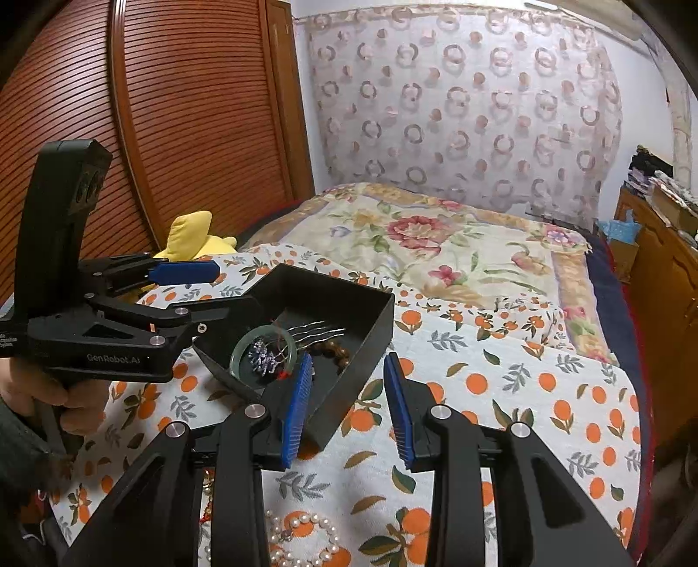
Q1. Estimate the distance from the camera to the spot at 400,223. Use cm. Roughly is fine. Return JSON.
A1. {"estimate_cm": 107}

Q2. Can you tell if the spot at 518,95 is more than 200 centimetres away from the camera? Return JSON.
A2. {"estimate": false}

Q3. Checking: how far is the spot at 413,238 from my camera right now? Use cm. Roughly is fine. Return JSON.
A3. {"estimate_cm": 96}

Q4. Please compute the straight-line distance between the spot at 205,195 and the spot at 400,223. Use cm. Roughly is fine. Return JSON.
A4. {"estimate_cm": 78}

Q5. Compute the depth of the spot at 205,195 in camera coordinates. Use cm. Roughly is fine. Return JSON.
A5. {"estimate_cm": 84}

Q6. Which is the far one, the spot at 213,213 or the spot at 447,207? Return JSON.
A6. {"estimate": "spot at 447,207"}

Q7. From the camera, how far is the spot at 272,150? Use cm. Roughly is fine. Return JSON.
A7. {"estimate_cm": 107}

